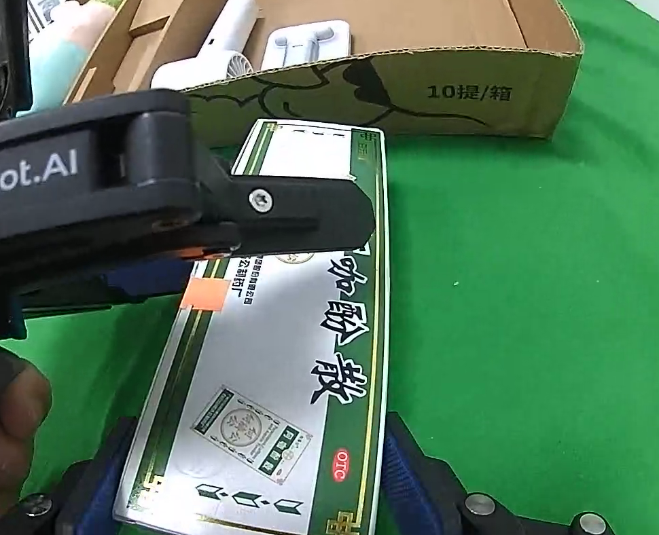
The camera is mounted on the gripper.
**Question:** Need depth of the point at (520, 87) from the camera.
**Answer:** Somewhere near 6.8in.

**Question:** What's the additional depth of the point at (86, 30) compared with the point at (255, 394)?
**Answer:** Approximately 6.6in.

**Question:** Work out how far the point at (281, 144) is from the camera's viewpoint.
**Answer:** Estimated at 6.7in.

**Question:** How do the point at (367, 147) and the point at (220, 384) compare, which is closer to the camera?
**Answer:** The point at (220, 384) is nearer.

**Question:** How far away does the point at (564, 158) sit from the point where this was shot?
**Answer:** 7.8in, roughly.

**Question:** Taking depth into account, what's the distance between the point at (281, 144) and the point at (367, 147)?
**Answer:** About 1.4in.

